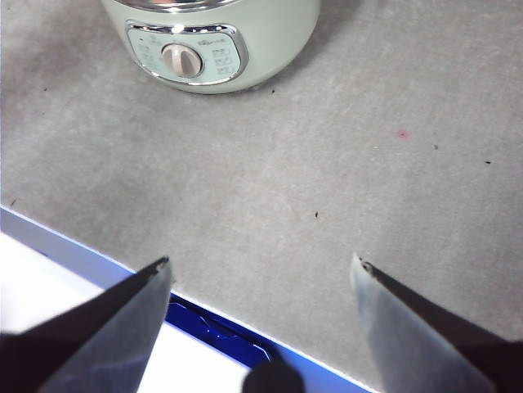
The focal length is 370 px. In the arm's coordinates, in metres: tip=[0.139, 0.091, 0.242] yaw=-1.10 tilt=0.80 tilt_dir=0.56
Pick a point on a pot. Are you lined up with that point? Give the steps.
Pot: pixel (213, 33)
Where the gripper would land if lowered straight down: (288, 324)
Error right in the picture ≈ -0.060 m
Error up in the picture ≈ 0.243 m
Picture right, in the arm's axes = (cos(yaw), sin(yaw)) = (cos(-1.10), sin(-1.10)) = (0.454, -0.891)
Picture up, in the arm's axes = (-sin(yaw), cos(yaw)) = (0.891, 0.454)
Move = error right × picture right + error up × picture up = -0.060 × (0.454, -0.891) + 0.243 × (0.891, 0.454) = (0.189, 0.164) m
Goal = tip + move = (0.139, 0.091) + (0.189, 0.164) = (0.328, 0.255) m
Distance to move = √(0.189² + 0.164²) = 0.250 m
Lined up (within 0.02 m)? 0.250 ≥ 0.02, so no
